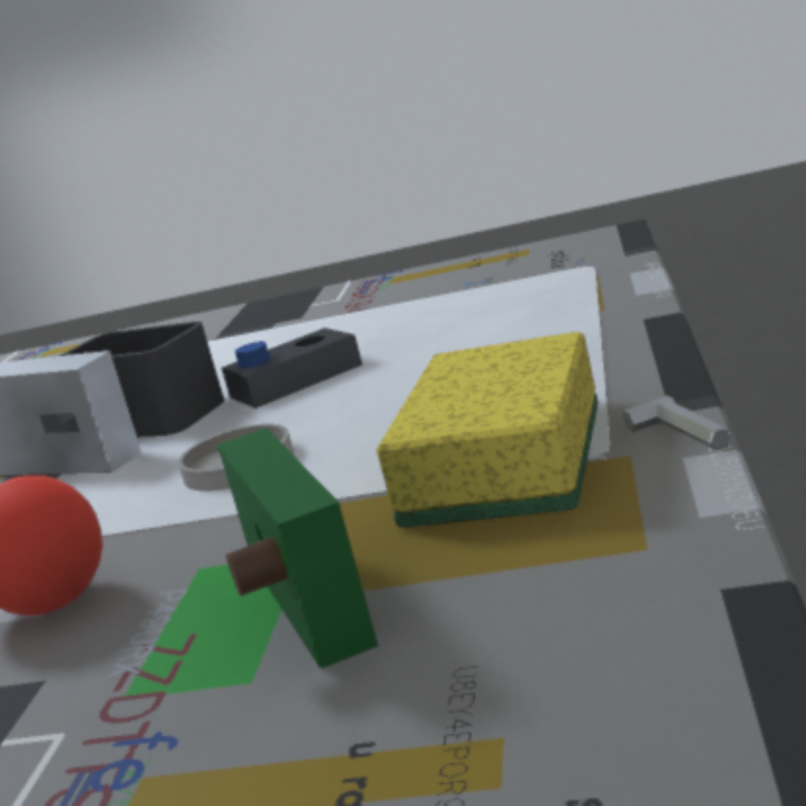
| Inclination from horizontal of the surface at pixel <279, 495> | 0 deg |
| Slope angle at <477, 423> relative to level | 1 deg |
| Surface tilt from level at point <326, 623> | 90 deg |
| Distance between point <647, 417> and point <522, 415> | 7.7 centimeters |
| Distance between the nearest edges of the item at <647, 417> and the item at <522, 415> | 1.2 centimeters |
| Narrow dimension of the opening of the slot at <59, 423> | 1.1 centimeters |
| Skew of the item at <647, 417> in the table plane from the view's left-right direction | 72 deg |
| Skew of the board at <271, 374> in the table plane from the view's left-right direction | 32 deg |
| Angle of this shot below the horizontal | 18 deg |
